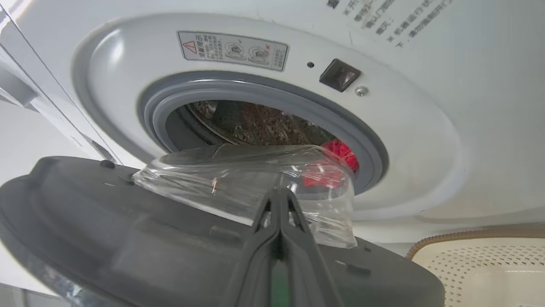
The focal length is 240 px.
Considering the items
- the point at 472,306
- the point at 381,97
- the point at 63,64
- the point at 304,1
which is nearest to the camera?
the point at 304,1

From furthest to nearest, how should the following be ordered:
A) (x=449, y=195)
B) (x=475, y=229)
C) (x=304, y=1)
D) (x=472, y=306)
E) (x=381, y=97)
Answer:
(x=472, y=306) → (x=475, y=229) → (x=449, y=195) → (x=381, y=97) → (x=304, y=1)

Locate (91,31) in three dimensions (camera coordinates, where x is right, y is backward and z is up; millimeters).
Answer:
(-120, -150, 80)

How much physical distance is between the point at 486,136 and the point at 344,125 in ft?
0.311

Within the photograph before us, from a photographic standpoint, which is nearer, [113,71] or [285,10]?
[285,10]

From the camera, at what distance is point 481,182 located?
0.679 feet

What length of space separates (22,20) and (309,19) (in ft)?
0.669

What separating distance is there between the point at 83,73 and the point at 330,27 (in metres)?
0.219

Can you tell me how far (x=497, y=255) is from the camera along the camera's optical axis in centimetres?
33.0

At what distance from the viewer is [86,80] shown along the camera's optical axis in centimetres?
22.0

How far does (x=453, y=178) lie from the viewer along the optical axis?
223 millimetres

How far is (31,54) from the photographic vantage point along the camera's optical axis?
0.194 m

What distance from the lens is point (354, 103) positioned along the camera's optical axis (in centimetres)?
17.7

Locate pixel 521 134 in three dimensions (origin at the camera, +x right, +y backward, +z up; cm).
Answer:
(15.3, -13.8, 1.2)

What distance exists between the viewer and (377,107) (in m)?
0.174

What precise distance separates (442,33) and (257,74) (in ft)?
0.378

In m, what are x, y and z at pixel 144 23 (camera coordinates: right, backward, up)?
(-0.081, -0.146, 0.082)

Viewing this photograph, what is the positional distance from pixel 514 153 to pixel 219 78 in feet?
0.732

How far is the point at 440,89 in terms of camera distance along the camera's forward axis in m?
0.128

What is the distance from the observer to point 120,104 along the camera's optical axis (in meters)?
0.260

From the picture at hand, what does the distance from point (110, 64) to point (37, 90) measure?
0.478ft

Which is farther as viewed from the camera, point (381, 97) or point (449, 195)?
point (449, 195)

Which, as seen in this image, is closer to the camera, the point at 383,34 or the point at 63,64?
the point at 383,34
